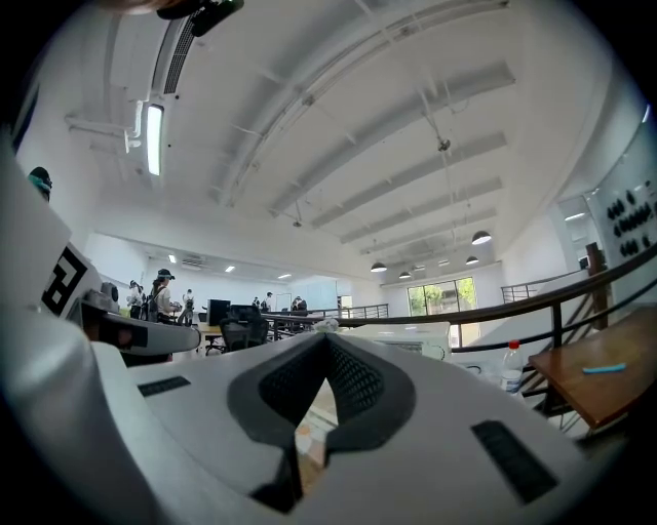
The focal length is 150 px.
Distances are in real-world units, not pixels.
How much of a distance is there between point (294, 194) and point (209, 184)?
191.6 cm

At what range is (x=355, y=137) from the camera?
2.18m

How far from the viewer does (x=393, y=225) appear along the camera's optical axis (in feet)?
15.30

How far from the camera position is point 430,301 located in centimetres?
516.3

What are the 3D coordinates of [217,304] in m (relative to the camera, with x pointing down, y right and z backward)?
(0.807, -2.076, -2.441)

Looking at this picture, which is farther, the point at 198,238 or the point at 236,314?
the point at 198,238

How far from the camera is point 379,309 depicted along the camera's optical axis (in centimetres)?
594.8

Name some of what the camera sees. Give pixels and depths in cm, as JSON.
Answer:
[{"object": "oven", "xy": [406, 335], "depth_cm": 45.3}]

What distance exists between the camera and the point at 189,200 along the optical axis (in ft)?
9.49

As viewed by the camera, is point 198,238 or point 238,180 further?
point 198,238

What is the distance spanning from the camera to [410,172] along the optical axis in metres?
2.95

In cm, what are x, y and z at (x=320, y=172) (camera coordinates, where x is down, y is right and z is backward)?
(-174.4, -17.5, -283.4)

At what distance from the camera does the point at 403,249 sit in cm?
599.3

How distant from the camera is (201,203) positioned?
3.06m

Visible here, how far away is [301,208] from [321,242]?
159.1 centimetres

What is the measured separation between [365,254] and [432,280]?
2892mm

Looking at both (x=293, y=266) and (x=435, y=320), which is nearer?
(x=435, y=320)

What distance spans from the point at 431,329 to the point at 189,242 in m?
4.45
